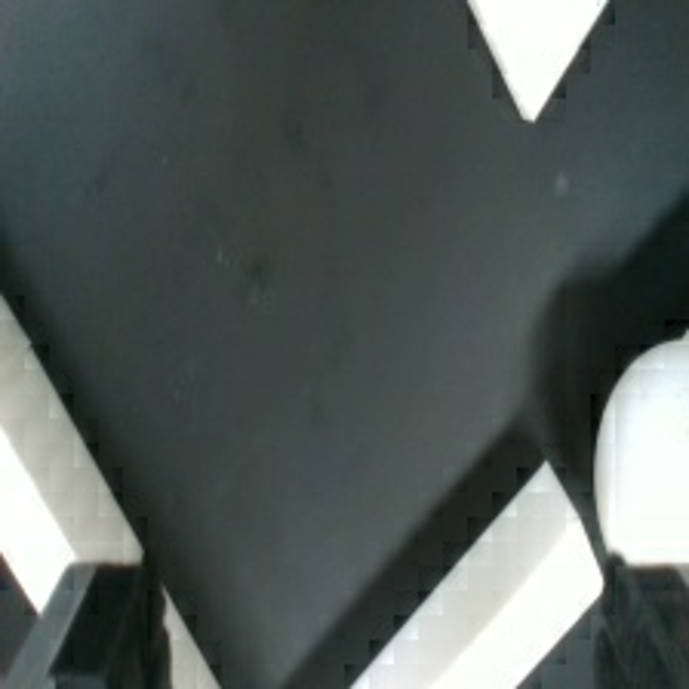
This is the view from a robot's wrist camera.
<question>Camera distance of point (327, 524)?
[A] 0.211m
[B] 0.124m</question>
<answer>A</answer>
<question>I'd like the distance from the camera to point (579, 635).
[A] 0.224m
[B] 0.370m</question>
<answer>A</answer>
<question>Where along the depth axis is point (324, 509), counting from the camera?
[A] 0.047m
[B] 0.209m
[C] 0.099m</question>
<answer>B</answer>
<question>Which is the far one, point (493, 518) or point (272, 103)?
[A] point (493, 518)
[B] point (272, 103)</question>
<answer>A</answer>
